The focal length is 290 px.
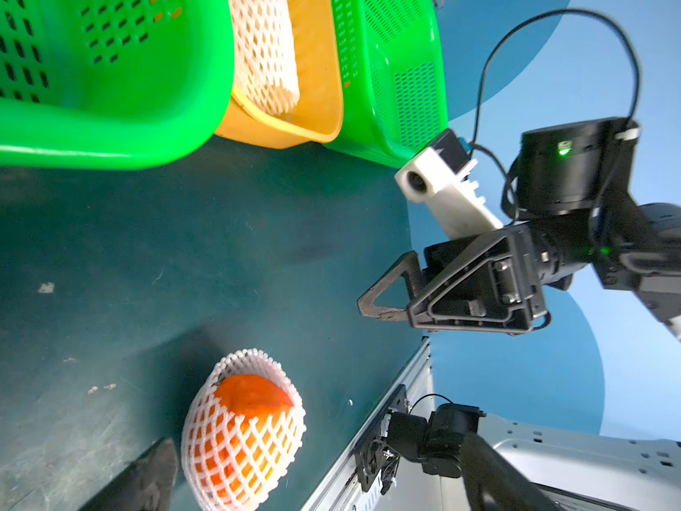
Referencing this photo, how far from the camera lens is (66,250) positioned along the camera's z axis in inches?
5.80

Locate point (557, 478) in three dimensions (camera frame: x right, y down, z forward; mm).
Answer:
(253, 244, 339)

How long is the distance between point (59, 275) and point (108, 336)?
0.04 m

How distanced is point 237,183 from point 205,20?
0.451 feet

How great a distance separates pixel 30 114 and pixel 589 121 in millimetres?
314

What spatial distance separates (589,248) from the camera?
10.03 inches

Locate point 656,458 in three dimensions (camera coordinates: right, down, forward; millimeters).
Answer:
(339, 204, 321)

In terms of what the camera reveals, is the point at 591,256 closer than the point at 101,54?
No

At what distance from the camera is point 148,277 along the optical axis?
7.17 inches

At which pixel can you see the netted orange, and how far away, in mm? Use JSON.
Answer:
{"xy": [243, 435], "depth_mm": 162}

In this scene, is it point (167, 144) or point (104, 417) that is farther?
point (104, 417)

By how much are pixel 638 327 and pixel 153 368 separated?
0.73 meters

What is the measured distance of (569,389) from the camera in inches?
23.11

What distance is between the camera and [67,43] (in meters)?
0.14

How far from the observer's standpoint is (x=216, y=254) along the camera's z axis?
0.23 meters

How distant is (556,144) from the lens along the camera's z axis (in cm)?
23.3

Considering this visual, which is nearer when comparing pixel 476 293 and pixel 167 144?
pixel 167 144

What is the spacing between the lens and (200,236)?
0.22 metres
